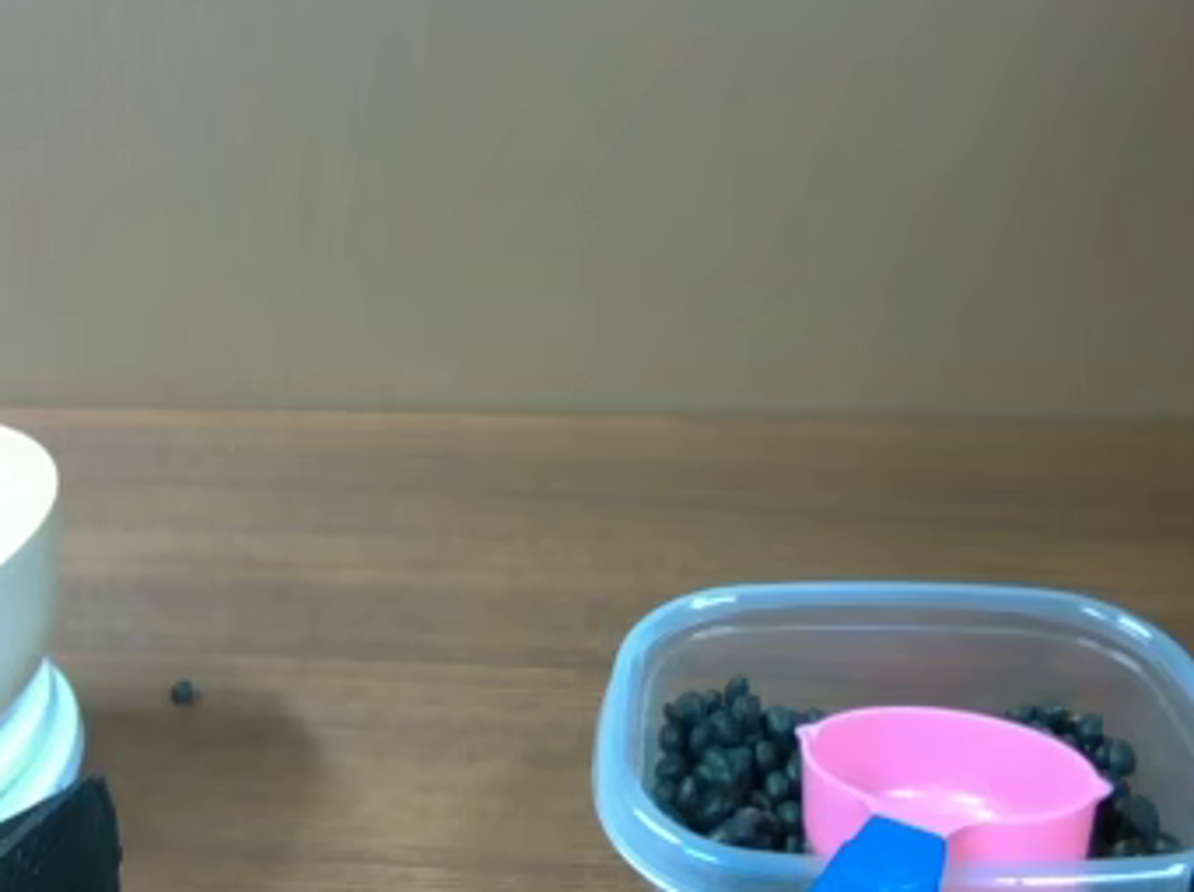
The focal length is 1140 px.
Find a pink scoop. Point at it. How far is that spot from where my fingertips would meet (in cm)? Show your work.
Where the fingertips would meet: at (668, 856), depth ≈ 9.5 cm
Pink scoop: at (968, 774), depth ≈ 31.0 cm
Forward = object depth − fingertip depth = 31.0 − 9.5 = 21.5 cm
Right of the fingertips ≈ 8.1 cm
Down from the fingertips ≈ 5.7 cm
Straight-line distance = √(forward² + right² + down²) = √(21.5² + 8.1² + 5.7²) = 23.7 cm
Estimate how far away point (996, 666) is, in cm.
34.0
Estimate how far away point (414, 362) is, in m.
0.635
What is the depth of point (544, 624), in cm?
45.3
